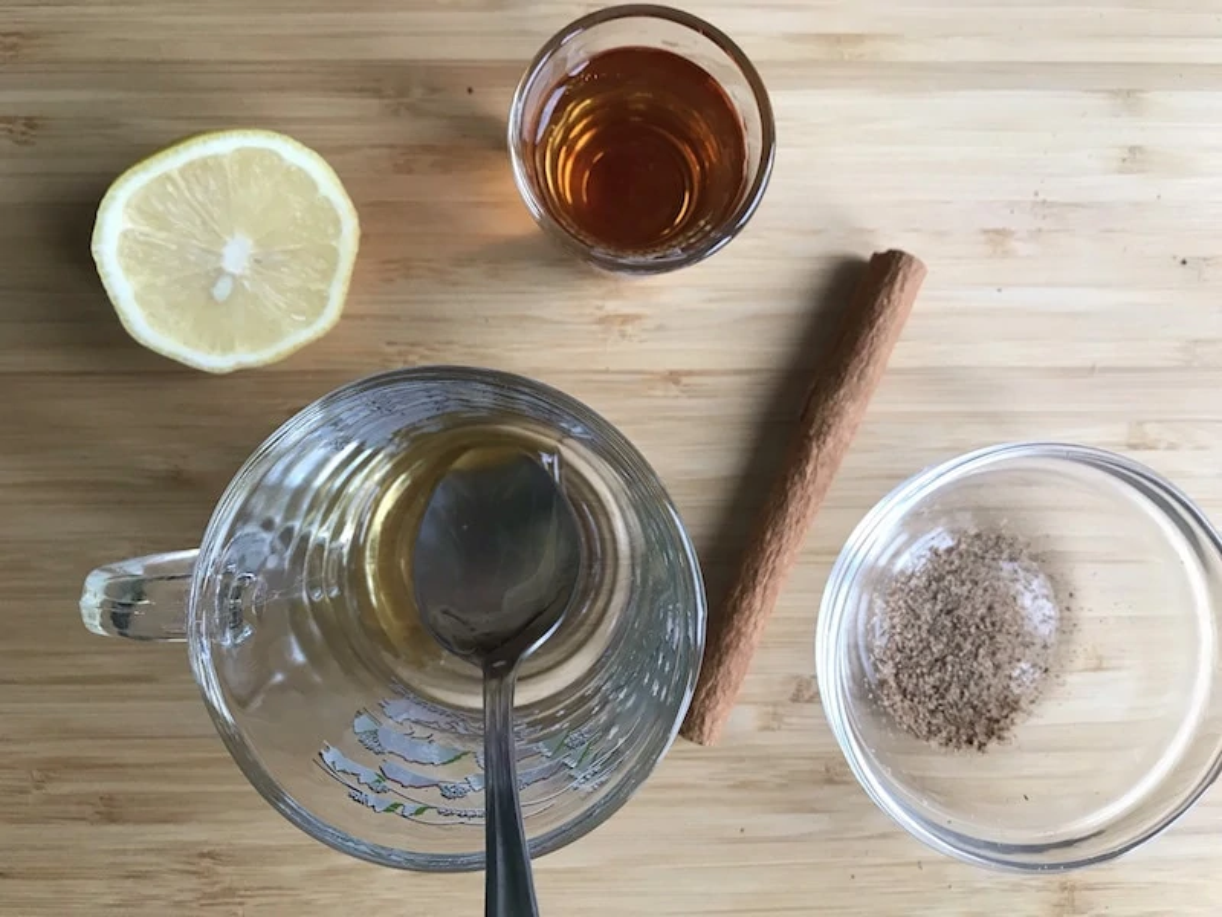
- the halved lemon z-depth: 32 cm
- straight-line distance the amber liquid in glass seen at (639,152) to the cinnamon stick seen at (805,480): 7 cm
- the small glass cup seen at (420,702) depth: 31 cm
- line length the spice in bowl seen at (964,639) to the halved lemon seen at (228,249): 17 cm
